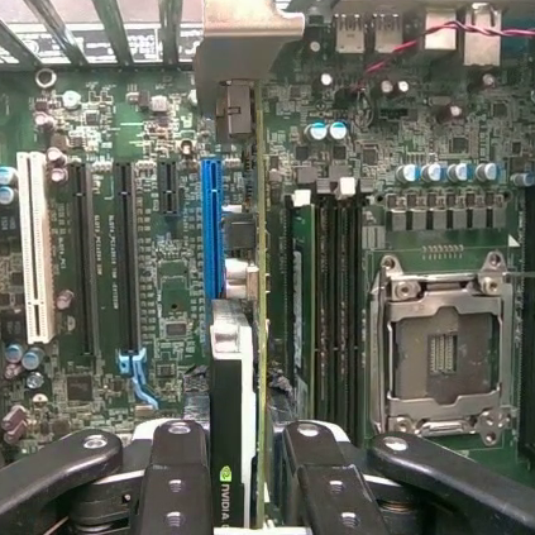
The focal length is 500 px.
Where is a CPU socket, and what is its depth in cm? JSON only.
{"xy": [440, 326], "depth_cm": 25.0}
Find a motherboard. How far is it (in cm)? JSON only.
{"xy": [426, 181], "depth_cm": 24.3}
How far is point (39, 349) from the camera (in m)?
0.237
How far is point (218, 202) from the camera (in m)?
0.233
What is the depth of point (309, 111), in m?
0.239
